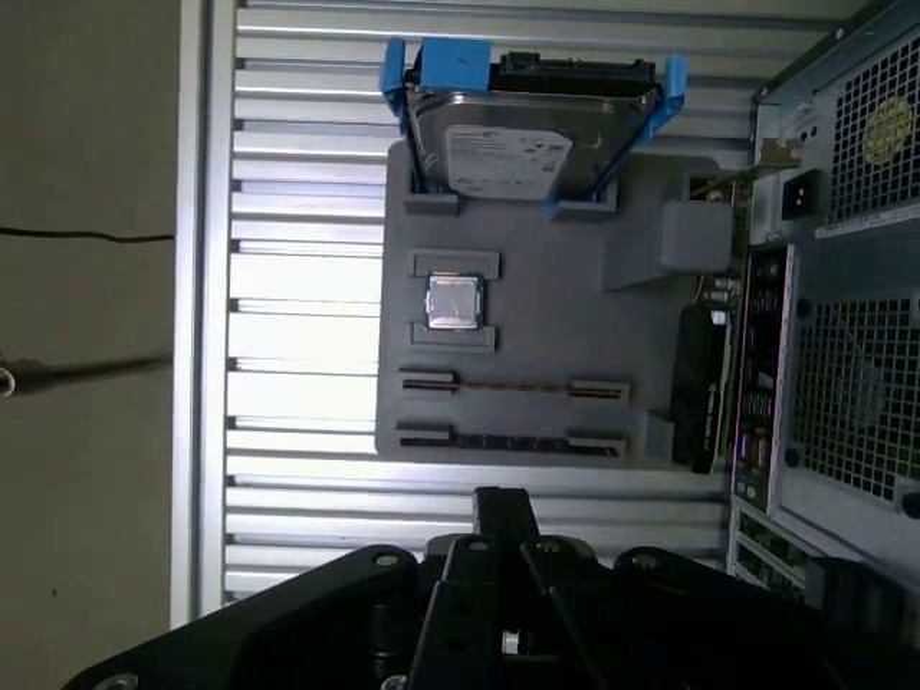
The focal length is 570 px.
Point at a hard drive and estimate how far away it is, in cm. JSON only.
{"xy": [523, 150], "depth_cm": 27.1}
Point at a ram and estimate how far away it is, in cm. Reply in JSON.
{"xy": [509, 440], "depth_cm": 37.0}
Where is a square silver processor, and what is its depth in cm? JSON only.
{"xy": [453, 302], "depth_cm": 35.6}
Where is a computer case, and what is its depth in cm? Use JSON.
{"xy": [848, 288], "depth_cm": 27.1}
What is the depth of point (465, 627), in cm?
8.5
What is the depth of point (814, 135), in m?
0.327
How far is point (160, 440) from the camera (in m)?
1.148
